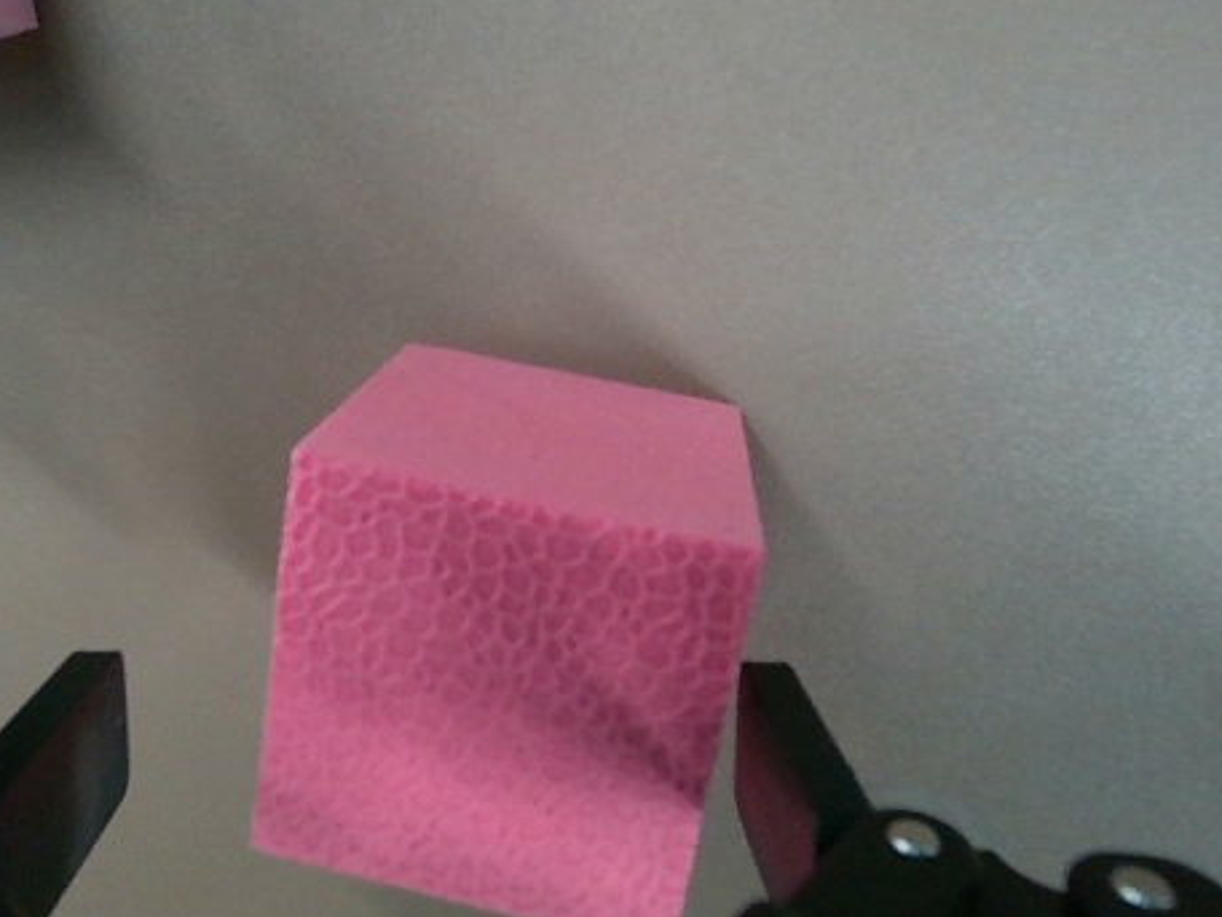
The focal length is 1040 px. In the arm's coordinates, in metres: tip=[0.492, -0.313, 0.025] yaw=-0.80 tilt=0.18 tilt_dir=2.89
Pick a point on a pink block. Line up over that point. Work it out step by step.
Pink block: pixel (523, 548)
Spot straight below the gripper: (433, 712)
Error right in the image ≈ 0.019 m
Error up in the image ≈ 0.041 m
Image right, in the arm's axes = (cos(yaw), sin(yaw)) = (cos(-0.80), sin(-0.80)) = (0.697, -0.717)
Image up, in the arm's axes = (-sin(yaw), cos(yaw)) = (0.717, 0.697)
Move = error right × image right + error up × image up = 0.019 × (0.697, -0.717) + 0.041 × (0.717, 0.697) = (0.043, 0.015) m
Target = tip + move = (0.492, -0.313) + (0.043, 0.015) = (0.535, -0.298) m
Length of the move = √(0.043² + 0.015²) = 0.046 m
Lined up already (within 0.02 m)? 0.046 ≥ 0.02, so no
